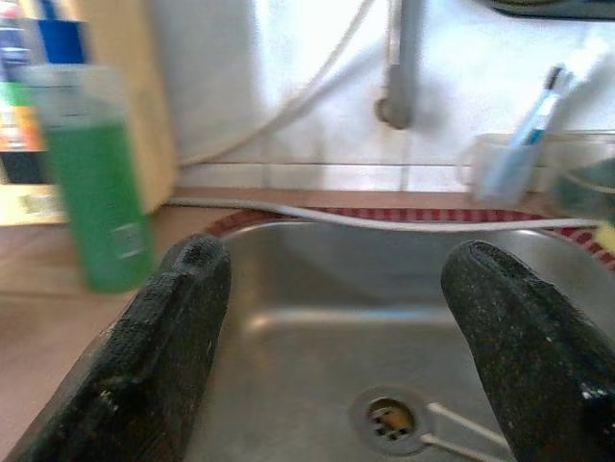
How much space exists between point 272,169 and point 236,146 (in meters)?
0.057

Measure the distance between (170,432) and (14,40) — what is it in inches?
14.78

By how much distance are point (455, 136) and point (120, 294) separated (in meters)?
0.429

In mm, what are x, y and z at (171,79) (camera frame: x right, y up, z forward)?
(-178, 189, 493)

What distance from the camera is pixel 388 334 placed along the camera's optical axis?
0.503 metres

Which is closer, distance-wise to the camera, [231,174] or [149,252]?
[149,252]

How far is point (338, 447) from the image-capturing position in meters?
0.375

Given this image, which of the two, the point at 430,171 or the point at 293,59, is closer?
the point at 293,59

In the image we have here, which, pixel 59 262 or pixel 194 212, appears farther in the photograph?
pixel 194 212

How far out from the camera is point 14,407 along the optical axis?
0.726 ft

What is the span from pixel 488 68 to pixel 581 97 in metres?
0.123

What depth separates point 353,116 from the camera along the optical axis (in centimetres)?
50.1

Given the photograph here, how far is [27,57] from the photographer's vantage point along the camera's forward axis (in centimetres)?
31.7

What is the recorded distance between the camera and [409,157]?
20.46 inches

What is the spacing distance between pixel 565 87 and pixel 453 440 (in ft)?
1.230

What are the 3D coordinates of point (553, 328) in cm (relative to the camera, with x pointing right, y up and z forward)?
(4.2, -1.7, 6.6)

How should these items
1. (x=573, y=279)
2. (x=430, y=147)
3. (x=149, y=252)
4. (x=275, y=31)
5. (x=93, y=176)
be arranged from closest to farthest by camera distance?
(x=93, y=176)
(x=149, y=252)
(x=573, y=279)
(x=275, y=31)
(x=430, y=147)

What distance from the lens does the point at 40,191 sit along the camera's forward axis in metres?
0.373

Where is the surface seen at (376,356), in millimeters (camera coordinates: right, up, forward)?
(80, -159, 477)

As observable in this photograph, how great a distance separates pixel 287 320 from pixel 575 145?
1.270 feet

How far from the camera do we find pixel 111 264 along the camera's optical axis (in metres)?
0.311

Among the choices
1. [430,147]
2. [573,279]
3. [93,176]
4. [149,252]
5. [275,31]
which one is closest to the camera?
[93,176]

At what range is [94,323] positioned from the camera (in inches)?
11.31
